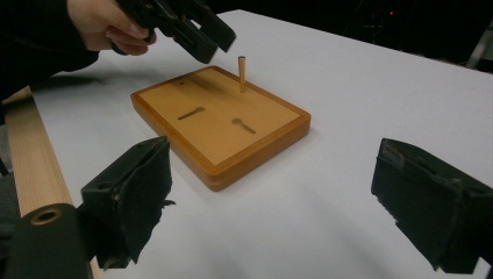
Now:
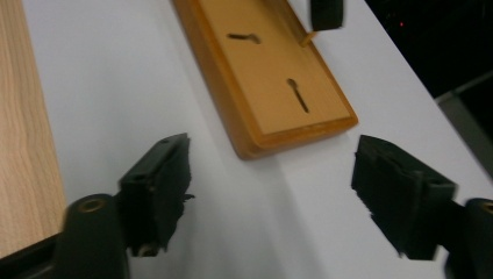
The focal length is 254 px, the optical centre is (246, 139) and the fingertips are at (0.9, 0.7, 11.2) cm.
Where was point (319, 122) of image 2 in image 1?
[267, 135]
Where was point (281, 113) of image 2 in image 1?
[229, 145]
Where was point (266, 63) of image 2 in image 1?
[212, 119]
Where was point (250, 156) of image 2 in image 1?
[215, 185]
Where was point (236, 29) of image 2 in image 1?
[184, 111]
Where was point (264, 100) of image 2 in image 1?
[213, 143]
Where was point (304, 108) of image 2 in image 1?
[251, 132]
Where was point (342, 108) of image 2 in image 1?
[290, 114]
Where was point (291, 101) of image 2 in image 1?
[238, 133]
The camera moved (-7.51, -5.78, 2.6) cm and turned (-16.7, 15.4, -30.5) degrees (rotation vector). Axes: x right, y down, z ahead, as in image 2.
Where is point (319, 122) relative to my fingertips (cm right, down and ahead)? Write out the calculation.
In image 1: (267, 135)
Lens distortion: small
Corrected for the turn = (267, 135) rotated by (16.7, -15.4, 30.5) degrees = (220, 55)
Parallax in x = 220 - 319 = -99 px
Pixels from centre = 220 - 246 = -26 px
Depth = (focal length × move right - pixels from centre × move ahead) / parallax = (254 × (-7.51) - (-26) × 2.6) / (-99) = (-1907.54 - (-67.6)) / (-99) = -1839.94 / (-99) = 18.6 cm
Right of the camera = (x - centre x) × depth / focal length = (319 - 246) × 18.6 / 254 = 5.3 cm
Down from the camera = (y - centre y) × depth / focal length = (122 - 139) × 18.6 / 254 = -1.2 cm
Offset = (right, down, depth) - fingertips = (5.3, -1.2, 18.6) - (0.9, 0.7, 11.2) = (4.4, -1.9, 7.4) cm
Would closing now pinch that exact spot? no
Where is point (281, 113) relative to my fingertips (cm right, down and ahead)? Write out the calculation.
In image 1: (229, 145)
Lens distortion: small
Corrected for the turn = (229, 145) rotated by (16.7, -15.4, 30.5) degrees = (178, 41)
Parallax in x = 178 - 281 = -103 px
Pixels from centre = 178 - 246 = -68 px
Depth = (focal length × move right - pixels from centre × move ahead) / parallax = (254 × (-7.51) - (-68) × 2.6) / (-103) = (-1907.54 - (-176.8)) / (-103) = -1730.74 / (-103) = 16.8 cm
Right of the camera = (x - centre x) × depth / focal length = (281 - 246) × 16.8 / 254 = 2.3 cm
Down from the camera = (y - centre y) × depth / focal length = (113 - 139) × 16.8 / 254 = -1.7 cm
Offset = (right, down, depth) - fingertips = (2.3, -1.7, 16.8) - (0.9, 0.7, 11.2) = (1.4, -2.4, 5.6) cm
Would closing now pinch that exact spot? no
